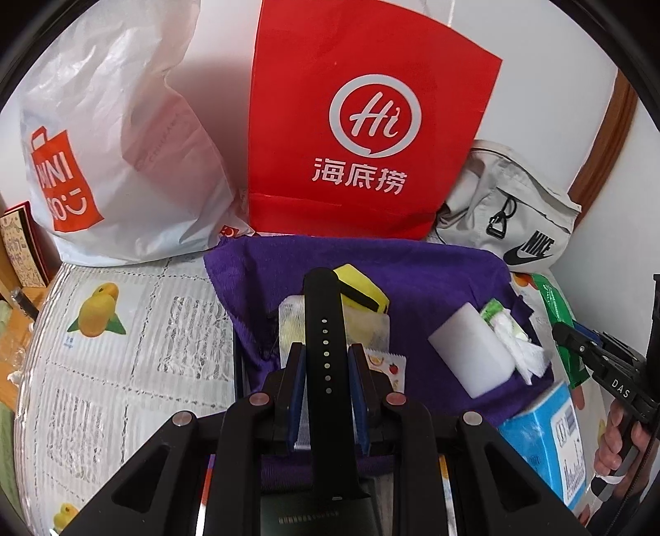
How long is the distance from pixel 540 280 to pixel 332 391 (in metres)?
0.50

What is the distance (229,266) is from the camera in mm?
203

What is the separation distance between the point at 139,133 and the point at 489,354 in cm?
31.9

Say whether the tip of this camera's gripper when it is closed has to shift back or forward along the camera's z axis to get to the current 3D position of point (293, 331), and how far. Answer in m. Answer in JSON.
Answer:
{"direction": "forward", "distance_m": 0.038}

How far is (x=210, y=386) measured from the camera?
0.17 metres

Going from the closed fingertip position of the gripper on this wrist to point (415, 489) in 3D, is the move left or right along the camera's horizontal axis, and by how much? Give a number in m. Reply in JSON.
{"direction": "right", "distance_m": 0.021}

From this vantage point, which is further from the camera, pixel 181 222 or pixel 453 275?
pixel 453 275

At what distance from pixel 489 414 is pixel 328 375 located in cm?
17.4

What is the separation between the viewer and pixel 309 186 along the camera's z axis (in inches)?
9.63

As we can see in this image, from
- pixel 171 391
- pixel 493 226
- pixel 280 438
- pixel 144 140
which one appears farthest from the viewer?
pixel 493 226

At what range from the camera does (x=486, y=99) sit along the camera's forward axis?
6.37 inches

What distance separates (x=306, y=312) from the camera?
13.1 centimetres

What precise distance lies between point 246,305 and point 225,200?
0.13 meters

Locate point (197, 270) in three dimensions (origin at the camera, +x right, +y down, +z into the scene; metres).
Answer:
(-0.132, -0.016, 0.237)

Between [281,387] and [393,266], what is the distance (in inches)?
8.68

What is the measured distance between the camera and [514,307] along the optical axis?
25.5 cm

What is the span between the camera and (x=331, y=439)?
94 millimetres

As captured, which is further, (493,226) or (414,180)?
(493,226)

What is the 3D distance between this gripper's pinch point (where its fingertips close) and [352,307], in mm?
76

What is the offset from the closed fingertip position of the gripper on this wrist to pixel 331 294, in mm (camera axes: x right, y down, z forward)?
(3, -30, 9)

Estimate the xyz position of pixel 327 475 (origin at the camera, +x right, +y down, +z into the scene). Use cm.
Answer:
(0.1, 7.9, 8.4)

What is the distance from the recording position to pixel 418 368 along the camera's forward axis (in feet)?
0.71

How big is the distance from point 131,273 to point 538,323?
563 mm

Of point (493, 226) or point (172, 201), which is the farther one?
point (493, 226)

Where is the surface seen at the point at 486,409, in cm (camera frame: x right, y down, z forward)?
(15.4, 11.8, 18.7)

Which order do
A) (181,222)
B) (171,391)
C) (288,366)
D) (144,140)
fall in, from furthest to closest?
(181,222)
(171,391)
(144,140)
(288,366)

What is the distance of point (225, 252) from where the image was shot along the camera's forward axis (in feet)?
0.69
